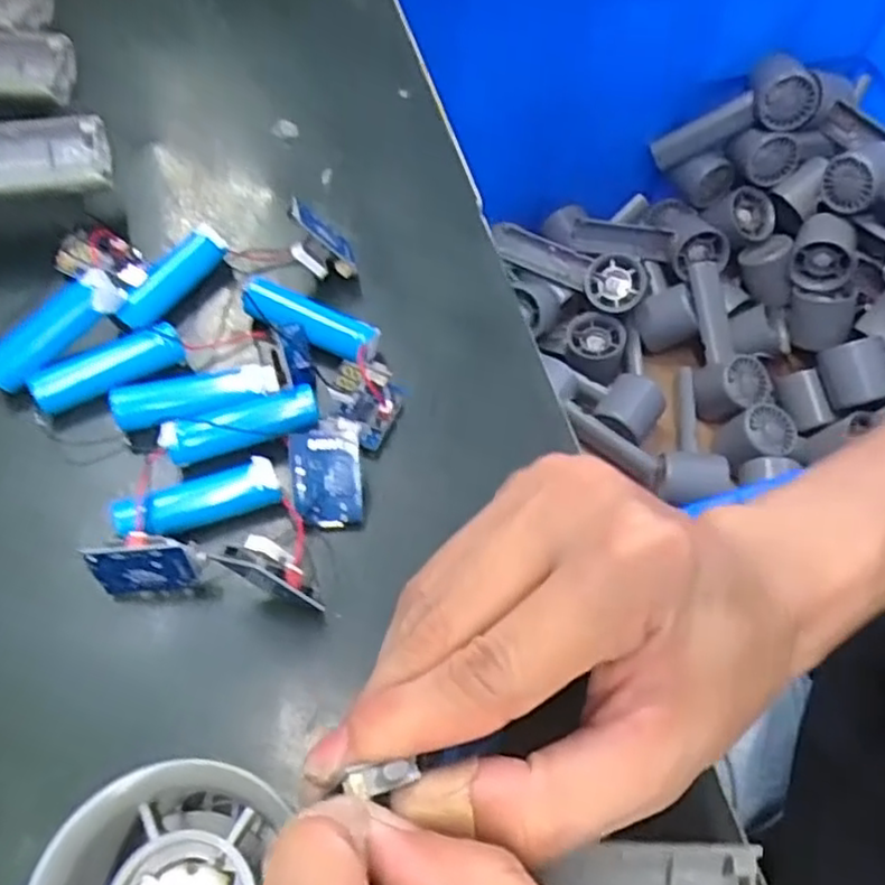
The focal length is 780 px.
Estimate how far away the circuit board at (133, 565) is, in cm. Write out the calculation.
Edges: (92, 575), (196, 564)
True size ~ 3.1 cm
Apparent size = sqrt((196 - 92)**2 + (575 - 564)**2) = 105 px
Distance = focal length * true size / apparent size = 780 * 3.1 / 105 = 23.0 cm
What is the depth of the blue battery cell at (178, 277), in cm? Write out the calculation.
Edges: (121, 323), (220, 235)
True size ~ 4.9 cm
Apparent size = sqrt((220 - 121)**2 + (323 - 235)**2) = 132 px
Distance = focal length * true size / apparent size = 780 * 4.9 / 132 = 29.0 cm
